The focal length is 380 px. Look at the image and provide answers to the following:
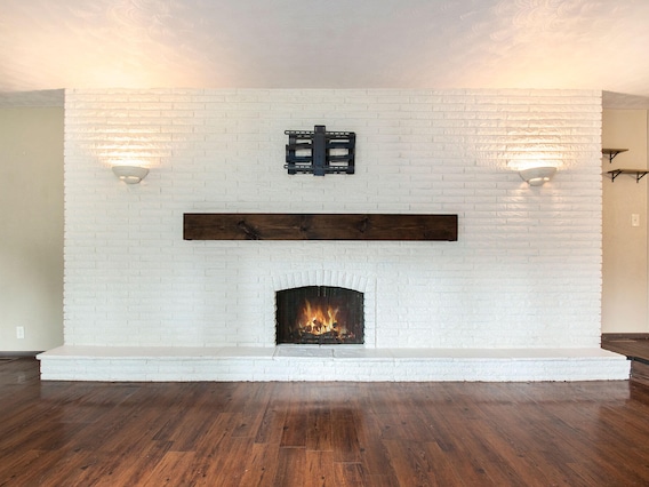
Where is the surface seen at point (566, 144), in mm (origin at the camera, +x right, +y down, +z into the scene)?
(2255, -923, 3564)

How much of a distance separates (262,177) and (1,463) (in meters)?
2.60

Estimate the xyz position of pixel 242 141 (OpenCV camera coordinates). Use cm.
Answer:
(-76, -95, 353)

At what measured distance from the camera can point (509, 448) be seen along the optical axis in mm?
2205

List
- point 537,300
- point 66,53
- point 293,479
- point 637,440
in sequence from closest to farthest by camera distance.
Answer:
point 293,479
point 637,440
point 66,53
point 537,300

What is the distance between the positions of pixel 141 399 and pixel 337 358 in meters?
1.56

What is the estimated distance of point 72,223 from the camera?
3.54 metres

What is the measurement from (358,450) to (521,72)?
3136mm

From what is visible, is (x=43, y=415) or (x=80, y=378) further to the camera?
(x=80, y=378)

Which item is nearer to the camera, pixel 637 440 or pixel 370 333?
pixel 637 440

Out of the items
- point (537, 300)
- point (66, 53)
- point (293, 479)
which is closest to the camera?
point (293, 479)

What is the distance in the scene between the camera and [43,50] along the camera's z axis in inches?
111

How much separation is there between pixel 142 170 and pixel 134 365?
5.57 ft

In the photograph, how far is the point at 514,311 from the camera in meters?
3.54

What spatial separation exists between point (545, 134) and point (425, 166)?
1162mm

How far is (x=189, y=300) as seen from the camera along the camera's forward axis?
3.52 metres

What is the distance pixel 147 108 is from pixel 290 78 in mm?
1373

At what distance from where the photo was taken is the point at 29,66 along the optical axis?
3.07 meters

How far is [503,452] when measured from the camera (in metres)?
2.17

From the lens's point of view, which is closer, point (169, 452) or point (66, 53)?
point (169, 452)

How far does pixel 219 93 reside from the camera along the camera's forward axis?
3525mm

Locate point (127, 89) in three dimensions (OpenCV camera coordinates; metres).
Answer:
(-1.82, -1.42, 3.53)

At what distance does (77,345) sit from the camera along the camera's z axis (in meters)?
3.52
